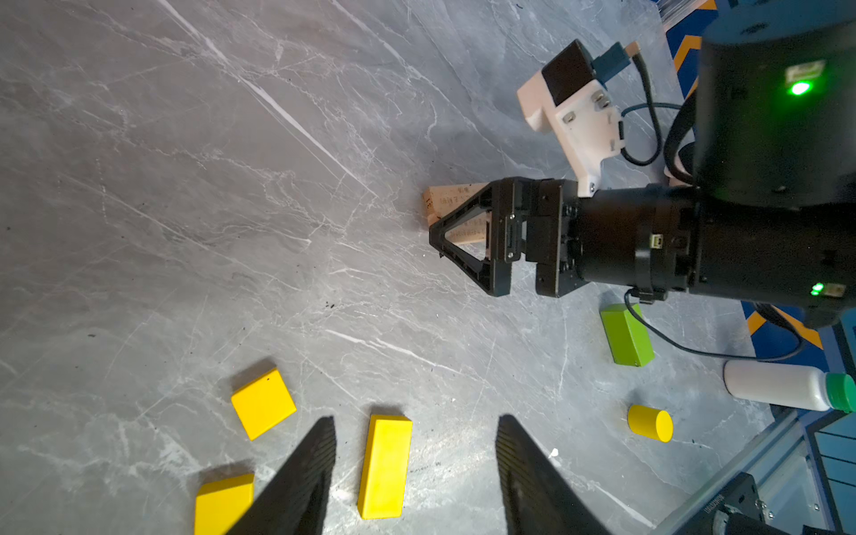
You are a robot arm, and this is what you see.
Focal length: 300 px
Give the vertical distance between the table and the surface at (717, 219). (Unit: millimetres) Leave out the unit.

178

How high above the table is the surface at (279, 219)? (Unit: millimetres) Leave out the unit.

0

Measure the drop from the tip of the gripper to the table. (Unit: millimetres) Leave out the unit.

152

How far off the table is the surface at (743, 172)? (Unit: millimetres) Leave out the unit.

198

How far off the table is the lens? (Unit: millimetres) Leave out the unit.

245

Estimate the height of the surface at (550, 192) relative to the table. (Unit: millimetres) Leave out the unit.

127

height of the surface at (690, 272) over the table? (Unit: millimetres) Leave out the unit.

163

